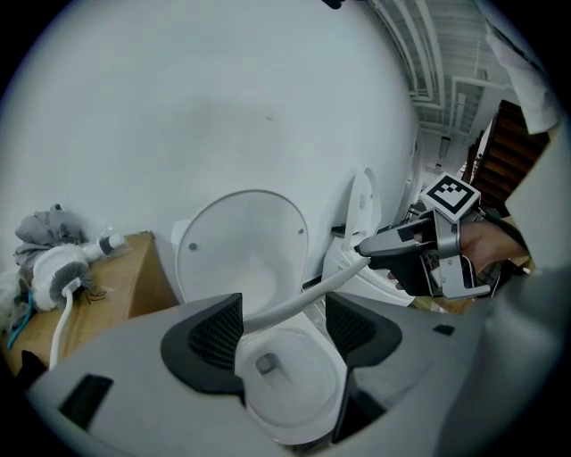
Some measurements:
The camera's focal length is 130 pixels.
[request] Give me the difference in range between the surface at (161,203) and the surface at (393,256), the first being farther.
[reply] 6.9 in.
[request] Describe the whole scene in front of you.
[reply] You are facing a white wall with a white toilet whose lid is up, and a second toilet stands further to the right. Your gripper's jaws are around a pale rod-like handle, and a person's hand is holding another gripper with a black-and-white square tag on it. On the left, some grey and white soft items rest on a brown surface.
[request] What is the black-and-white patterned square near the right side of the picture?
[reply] It is a square tag with a printed pattern, mounted on a hand-held gripper.
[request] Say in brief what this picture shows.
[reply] It shows a wide-angle view from a gripper in front of an open white toilet, with another hand-held gripper on the right.
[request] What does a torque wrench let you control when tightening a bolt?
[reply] How much turning force is applied.
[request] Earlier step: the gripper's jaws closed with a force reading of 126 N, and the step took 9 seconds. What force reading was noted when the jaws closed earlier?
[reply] The force reading was 126 N.
